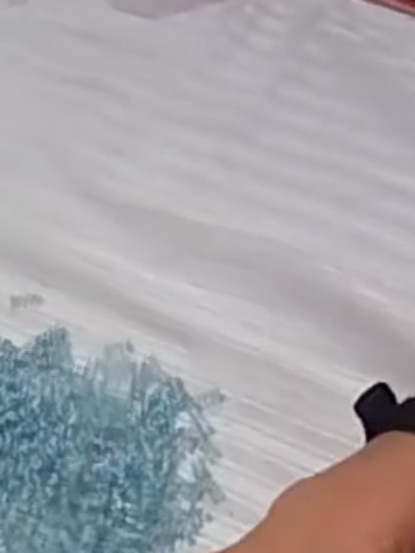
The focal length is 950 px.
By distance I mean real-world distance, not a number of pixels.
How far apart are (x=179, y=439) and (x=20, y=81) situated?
12.00 inches

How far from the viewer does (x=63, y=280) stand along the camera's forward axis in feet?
1.752

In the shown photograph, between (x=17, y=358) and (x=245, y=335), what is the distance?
12.0cm

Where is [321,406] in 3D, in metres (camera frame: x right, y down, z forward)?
(0.056, 0.063, 0.486)

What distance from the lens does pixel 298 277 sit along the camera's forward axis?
0.531 meters

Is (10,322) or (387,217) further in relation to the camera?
(387,217)

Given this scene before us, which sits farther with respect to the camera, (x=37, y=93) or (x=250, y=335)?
(x=37, y=93)

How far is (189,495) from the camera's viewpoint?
0.451 meters

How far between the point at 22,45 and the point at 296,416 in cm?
35.3

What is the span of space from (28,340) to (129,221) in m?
0.103

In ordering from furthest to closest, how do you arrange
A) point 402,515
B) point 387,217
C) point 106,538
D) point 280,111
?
point 280,111 → point 387,217 → point 106,538 → point 402,515

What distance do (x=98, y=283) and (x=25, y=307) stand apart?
4.2 centimetres

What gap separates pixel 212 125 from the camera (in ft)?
2.059

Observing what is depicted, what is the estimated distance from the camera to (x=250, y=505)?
0.454m

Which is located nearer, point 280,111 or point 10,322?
point 10,322

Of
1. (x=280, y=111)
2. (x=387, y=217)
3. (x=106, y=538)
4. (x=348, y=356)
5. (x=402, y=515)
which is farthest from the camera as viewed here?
(x=280, y=111)

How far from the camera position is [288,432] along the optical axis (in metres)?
0.478

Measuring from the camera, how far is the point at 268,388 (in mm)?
492

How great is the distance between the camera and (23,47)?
67.5 centimetres

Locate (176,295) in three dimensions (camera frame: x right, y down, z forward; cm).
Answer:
(-1.7, 1.0, 52.7)

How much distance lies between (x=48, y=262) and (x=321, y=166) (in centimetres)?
18.5

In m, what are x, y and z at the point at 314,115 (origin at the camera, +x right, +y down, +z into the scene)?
(0.073, -0.109, 0.636)

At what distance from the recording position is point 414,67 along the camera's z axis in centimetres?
67.7
